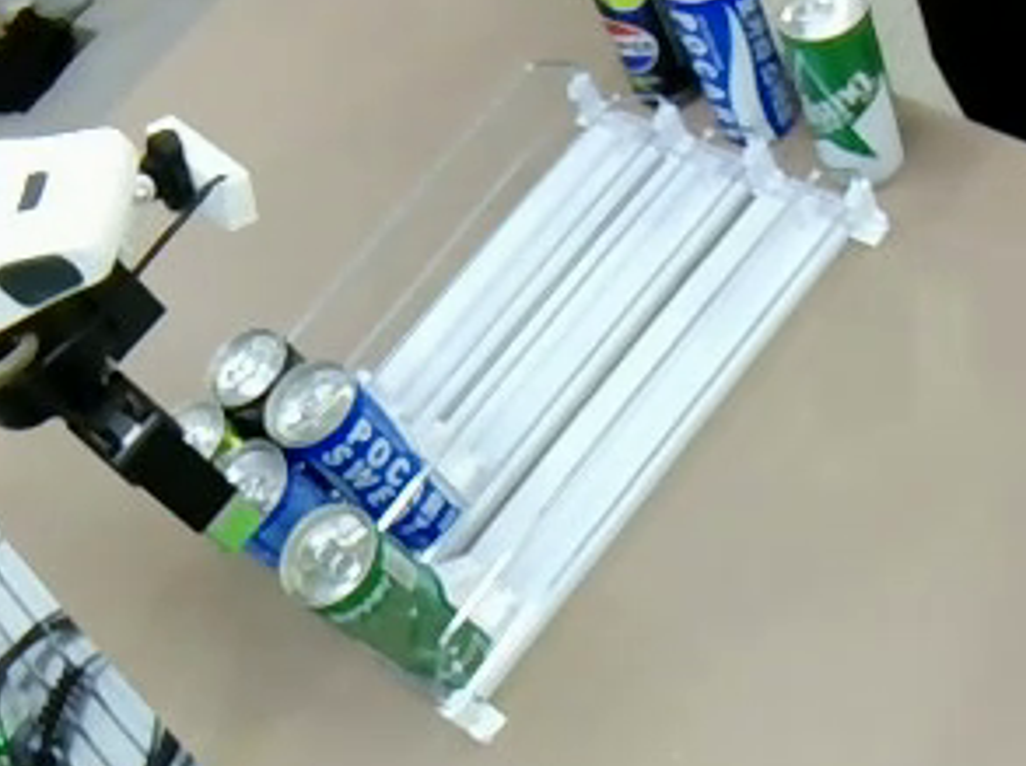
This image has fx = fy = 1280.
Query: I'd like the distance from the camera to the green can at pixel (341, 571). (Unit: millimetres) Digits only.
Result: 582
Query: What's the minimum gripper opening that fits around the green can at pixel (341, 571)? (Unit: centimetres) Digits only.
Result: 4.7
